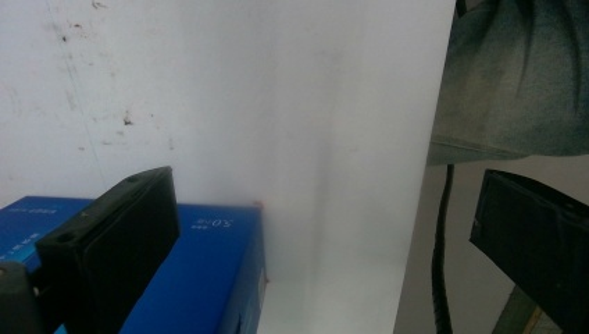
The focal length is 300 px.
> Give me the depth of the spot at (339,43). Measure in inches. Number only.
8.7
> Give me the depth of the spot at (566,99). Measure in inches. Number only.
12.5
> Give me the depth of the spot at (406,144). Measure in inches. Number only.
9.7
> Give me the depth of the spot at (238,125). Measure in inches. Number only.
10.0
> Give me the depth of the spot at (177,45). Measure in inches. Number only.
9.1
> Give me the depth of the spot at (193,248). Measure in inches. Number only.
9.1
